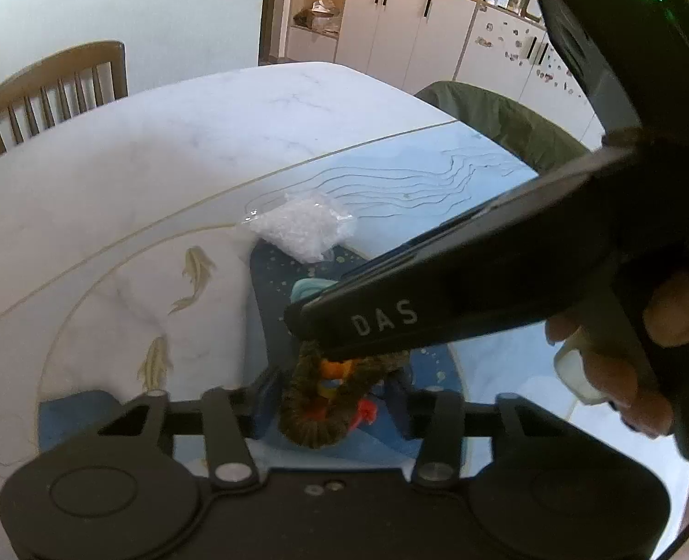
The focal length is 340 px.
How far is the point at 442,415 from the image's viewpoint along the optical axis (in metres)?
0.09

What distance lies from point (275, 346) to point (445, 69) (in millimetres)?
2102

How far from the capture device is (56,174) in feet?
0.80

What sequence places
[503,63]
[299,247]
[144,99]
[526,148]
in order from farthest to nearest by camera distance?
[503,63], [526,148], [144,99], [299,247]

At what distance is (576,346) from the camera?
0.345 ft

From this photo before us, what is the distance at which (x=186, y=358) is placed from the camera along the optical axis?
0.17m

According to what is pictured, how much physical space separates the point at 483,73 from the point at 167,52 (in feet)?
5.23

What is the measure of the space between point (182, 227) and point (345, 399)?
168 millimetres

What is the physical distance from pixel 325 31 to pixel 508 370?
9.164ft

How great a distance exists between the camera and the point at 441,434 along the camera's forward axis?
75mm

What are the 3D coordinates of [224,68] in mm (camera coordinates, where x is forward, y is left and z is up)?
(1032, 432, 777)

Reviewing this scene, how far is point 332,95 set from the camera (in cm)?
41.5

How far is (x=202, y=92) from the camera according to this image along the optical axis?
37.6 centimetres

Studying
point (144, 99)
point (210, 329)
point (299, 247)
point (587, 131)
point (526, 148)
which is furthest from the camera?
point (587, 131)

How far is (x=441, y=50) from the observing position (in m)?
1.66

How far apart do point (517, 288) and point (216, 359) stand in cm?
15.3

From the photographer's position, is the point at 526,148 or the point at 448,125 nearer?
the point at 448,125

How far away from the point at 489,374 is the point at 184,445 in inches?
6.87

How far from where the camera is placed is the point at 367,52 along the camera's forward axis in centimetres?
200.1

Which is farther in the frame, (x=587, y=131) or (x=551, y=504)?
(x=587, y=131)

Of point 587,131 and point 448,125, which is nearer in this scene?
point 448,125

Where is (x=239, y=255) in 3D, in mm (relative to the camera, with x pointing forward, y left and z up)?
(216, 68, 16)

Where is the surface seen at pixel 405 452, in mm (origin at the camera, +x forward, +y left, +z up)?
(154, -31, -86)
